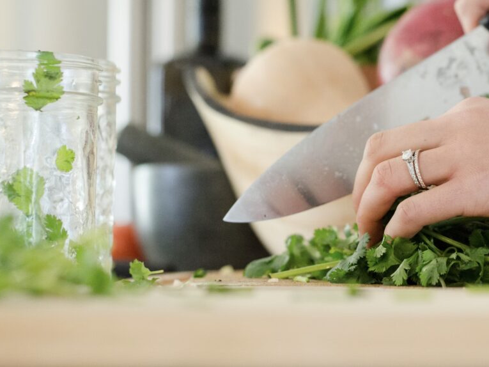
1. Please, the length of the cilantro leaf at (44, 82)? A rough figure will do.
27 mm
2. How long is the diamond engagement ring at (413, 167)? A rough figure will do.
20 mm
